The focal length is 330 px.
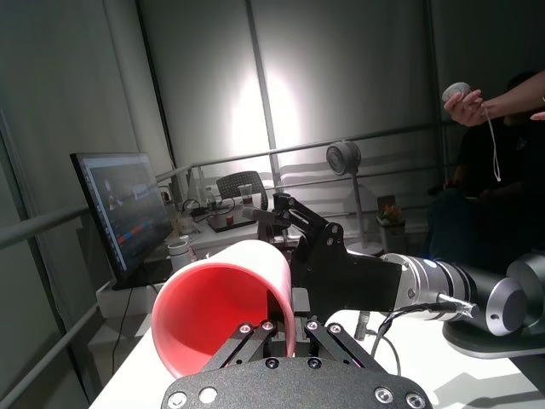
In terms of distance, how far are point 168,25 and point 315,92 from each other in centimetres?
152.1

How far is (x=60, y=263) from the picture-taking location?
1280 millimetres

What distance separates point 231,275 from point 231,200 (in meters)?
2.260

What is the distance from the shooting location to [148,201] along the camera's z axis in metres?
1.308

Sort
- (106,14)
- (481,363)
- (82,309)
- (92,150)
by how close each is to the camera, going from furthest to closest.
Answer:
(106,14), (92,150), (82,309), (481,363)

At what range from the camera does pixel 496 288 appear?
1.106 ft

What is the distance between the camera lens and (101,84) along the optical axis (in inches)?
79.16

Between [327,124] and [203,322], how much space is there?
3.082 metres

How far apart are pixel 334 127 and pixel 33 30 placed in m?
2.338

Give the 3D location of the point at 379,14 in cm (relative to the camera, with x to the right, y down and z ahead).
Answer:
(93.2, -161.5, 281.5)

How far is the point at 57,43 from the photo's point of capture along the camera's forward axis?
1.579m

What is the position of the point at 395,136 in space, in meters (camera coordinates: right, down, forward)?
(1.143, -0.610, 3.024)

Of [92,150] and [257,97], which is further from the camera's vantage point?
[257,97]

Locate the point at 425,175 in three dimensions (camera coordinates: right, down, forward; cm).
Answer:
(142.5, -26.4, 304.3)

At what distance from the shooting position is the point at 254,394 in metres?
0.098

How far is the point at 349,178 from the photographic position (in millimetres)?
3184

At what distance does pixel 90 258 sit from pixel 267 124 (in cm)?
229.6

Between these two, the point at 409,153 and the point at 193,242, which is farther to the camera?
the point at 409,153

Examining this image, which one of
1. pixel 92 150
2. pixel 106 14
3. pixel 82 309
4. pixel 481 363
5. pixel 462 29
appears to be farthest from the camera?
pixel 462 29

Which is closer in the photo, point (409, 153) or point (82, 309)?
point (82, 309)

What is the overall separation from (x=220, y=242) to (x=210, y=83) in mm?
2163

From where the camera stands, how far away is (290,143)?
3221mm

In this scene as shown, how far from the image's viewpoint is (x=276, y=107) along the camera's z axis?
10.326 ft
